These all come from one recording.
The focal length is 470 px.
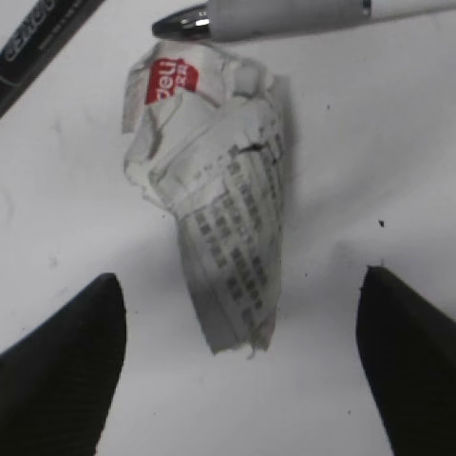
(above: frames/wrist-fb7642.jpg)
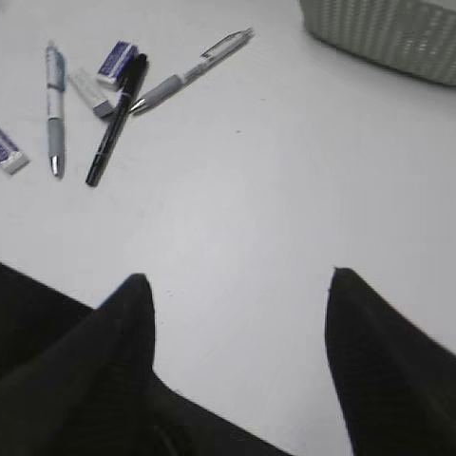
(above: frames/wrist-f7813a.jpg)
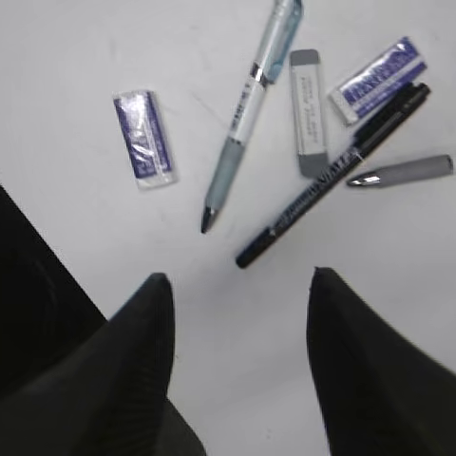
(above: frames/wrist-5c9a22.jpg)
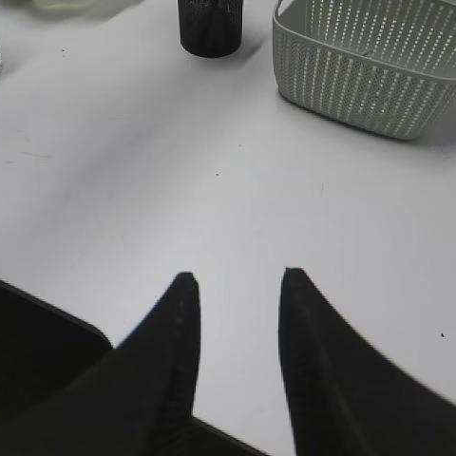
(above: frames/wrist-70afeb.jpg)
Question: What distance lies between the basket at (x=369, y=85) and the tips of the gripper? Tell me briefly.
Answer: roughly 37.0 centimeters

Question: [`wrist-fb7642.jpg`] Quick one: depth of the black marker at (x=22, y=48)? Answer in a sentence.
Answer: It's roughly 12.4 centimeters from the lens.

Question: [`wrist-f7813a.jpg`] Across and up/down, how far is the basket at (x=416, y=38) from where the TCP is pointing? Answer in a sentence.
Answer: Move 14.5 centimeters right and 4.3 centimeters up.

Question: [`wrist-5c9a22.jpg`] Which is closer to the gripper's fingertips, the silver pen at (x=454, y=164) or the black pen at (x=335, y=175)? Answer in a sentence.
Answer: Closest is the black pen.

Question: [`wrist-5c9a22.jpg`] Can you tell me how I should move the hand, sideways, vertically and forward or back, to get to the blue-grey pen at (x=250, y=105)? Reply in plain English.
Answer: 0.7 centimeters right, 2.2 centimeters up and 14.6 centimeters forward from the fingertips.

